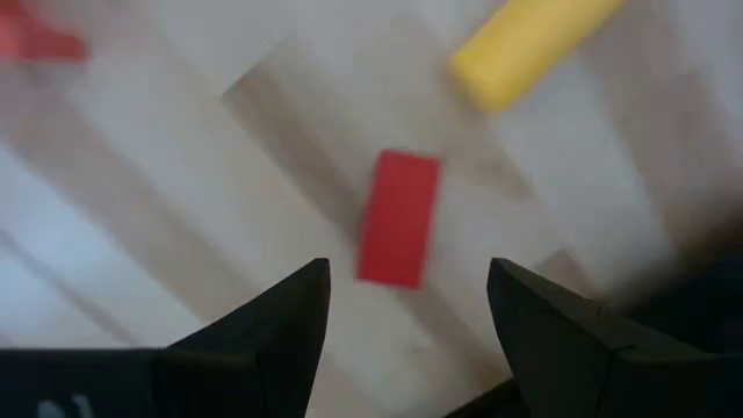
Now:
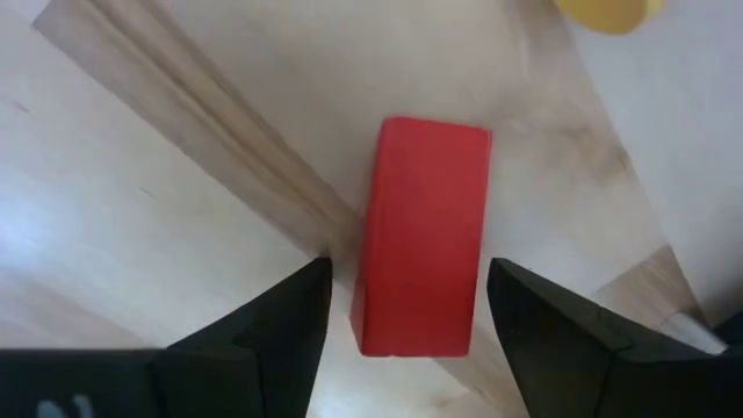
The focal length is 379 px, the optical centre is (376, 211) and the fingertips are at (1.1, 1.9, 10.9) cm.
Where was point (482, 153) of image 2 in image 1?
[433, 175]
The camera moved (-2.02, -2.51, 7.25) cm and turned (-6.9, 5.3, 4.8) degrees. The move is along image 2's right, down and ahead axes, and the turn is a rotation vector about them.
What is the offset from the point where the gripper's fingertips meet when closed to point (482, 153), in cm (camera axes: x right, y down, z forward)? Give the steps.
In image 1: (433, 175)
Lens distortion: small
Corrected for the turn = (433, 175) rotated by (6.9, -5.3, -4.8) degrees = (393, 126)
Parallax in x = 393 - 482 = -89 px
Pixels from centre = 393 - 376 = 17 px
Depth = (focal length * move right - pixels from centre * move ahead) / parallax = (379 * (-2.02) - 17 * 7.25) / (-89) = (-765.58 - 123.25) / (-89) = -888.83 / (-89) = 10.0 cm
Right of the camera = (x - centre x) * depth / focal length = (482 - 376) * 10.0 / 379 = 2.8 cm
Down from the camera = (y - centre y) * depth / focal length = (153 - 211) * 10.0 / 379 = -1.5 cm
From the fingertips = (right, down, depth) - fingertips = (2.8, -1.5, 10.0) - (1.1, 1.9, 10.9) = (1.7, -3.4, -0.9) cm
Between the fingers? no
